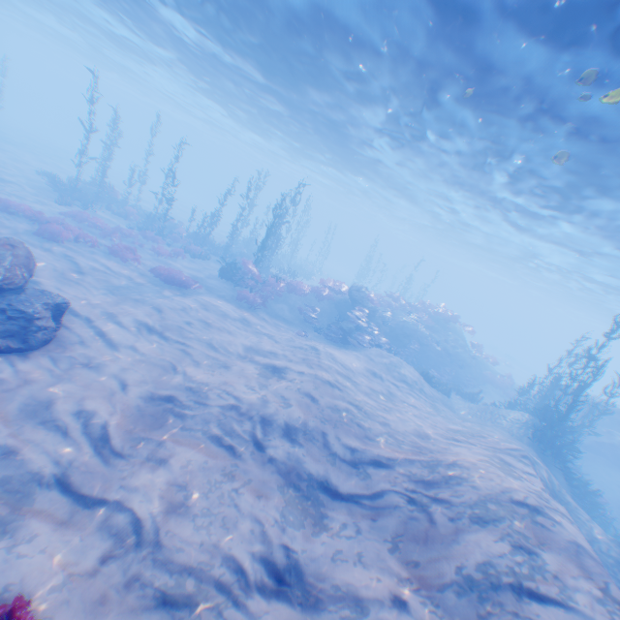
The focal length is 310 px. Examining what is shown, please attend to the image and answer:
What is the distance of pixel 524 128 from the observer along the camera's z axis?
11.7 metres

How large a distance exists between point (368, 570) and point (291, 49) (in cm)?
1901

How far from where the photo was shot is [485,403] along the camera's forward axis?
21.0 m

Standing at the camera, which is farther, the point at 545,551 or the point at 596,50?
the point at 596,50

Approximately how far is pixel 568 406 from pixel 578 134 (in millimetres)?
10824

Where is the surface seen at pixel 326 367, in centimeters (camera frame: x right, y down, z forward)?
(72, 245, 1320)

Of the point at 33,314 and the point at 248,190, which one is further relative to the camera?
the point at 248,190

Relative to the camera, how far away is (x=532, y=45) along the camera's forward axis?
320 inches

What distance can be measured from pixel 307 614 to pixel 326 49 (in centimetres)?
1760

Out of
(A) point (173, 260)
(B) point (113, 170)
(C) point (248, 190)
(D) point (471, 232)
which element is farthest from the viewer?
(B) point (113, 170)

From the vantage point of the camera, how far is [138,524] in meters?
5.32

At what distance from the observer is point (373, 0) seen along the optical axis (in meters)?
9.21

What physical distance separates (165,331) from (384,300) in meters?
19.5

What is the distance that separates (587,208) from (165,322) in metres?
20.8

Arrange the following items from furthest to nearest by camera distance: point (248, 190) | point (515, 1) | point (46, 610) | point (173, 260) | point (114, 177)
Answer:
1. point (114, 177)
2. point (248, 190)
3. point (173, 260)
4. point (515, 1)
5. point (46, 610)

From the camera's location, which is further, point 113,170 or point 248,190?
point 113,170

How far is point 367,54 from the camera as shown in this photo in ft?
39.1

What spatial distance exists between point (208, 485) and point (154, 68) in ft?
129

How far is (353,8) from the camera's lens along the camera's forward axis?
9914 mm

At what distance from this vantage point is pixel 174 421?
7734 mm

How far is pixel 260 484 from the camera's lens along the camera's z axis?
6875 mm

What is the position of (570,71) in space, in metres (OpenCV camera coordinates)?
(6.99, -6.42, 8.34)

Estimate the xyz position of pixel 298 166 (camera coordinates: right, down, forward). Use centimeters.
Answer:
(-171, -2213, 4769)
